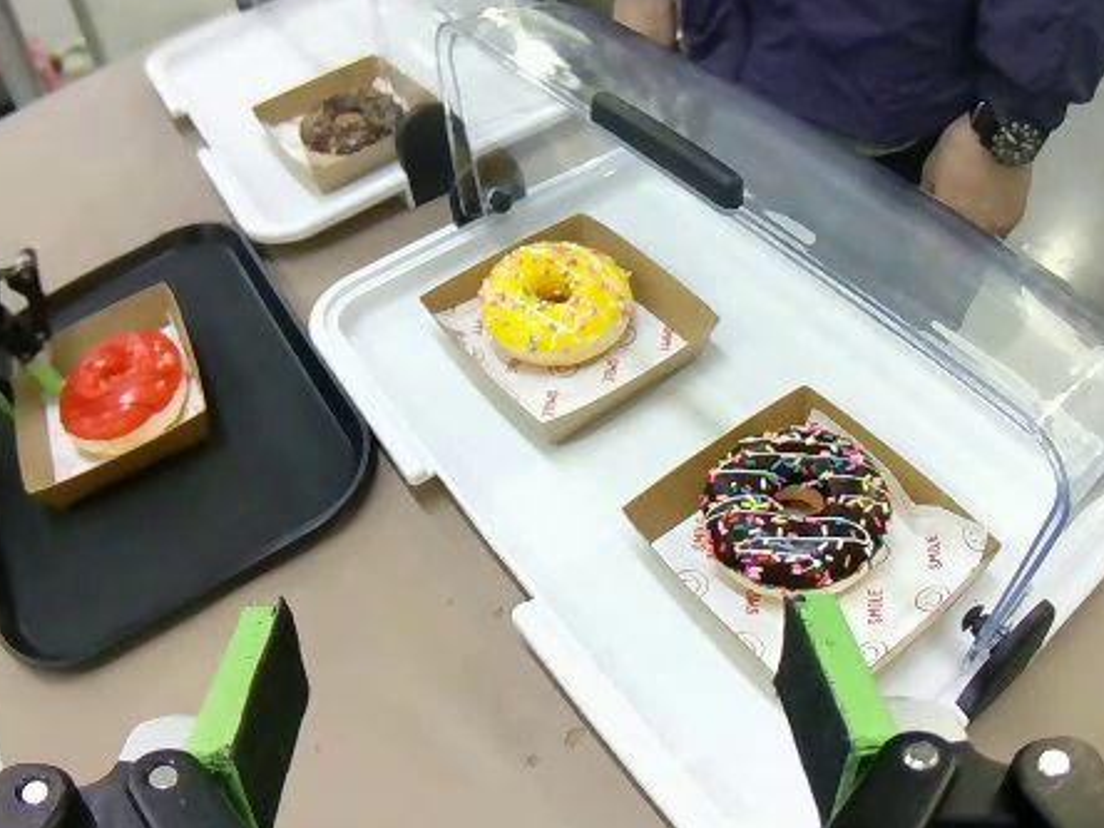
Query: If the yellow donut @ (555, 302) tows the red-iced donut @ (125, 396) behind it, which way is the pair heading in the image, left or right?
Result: right
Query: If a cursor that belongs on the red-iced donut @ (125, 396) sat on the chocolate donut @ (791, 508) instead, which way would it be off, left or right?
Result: right
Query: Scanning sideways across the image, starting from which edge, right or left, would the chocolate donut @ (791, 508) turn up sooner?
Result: right
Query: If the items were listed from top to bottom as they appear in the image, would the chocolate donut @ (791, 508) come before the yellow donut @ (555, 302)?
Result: no
